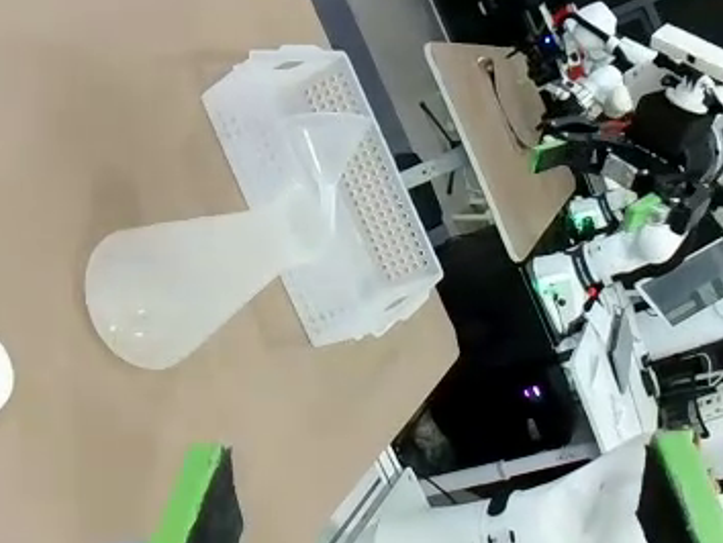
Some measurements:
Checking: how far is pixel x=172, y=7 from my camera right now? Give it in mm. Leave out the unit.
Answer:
692
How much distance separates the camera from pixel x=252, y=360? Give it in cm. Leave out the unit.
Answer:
62.9
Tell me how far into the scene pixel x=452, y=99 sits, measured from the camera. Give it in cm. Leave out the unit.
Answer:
181.7
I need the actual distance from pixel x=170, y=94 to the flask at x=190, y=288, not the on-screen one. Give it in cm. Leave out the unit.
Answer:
24.2
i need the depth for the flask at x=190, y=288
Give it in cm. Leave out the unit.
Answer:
49.2
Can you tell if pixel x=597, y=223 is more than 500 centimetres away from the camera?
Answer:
no
